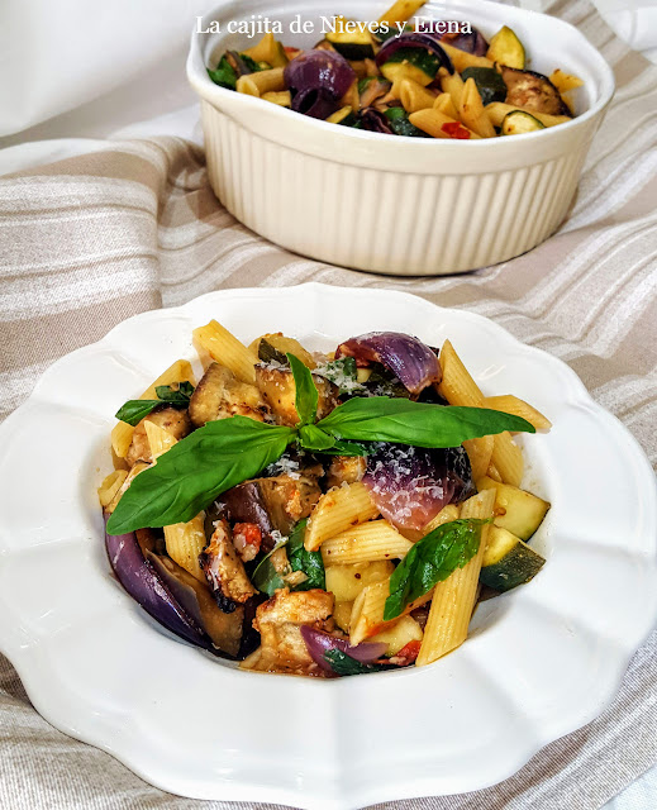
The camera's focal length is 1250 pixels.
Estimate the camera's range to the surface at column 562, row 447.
17.4 inches
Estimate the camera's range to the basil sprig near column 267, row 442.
15.6 inches
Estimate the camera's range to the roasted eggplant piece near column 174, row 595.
15.3 inches
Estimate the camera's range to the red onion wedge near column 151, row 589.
15.2 inches
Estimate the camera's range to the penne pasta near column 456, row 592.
15.2 inches
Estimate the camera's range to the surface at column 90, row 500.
16.4 inches
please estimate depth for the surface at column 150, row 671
14.4 inches
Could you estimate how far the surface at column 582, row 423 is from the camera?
17.7 inches
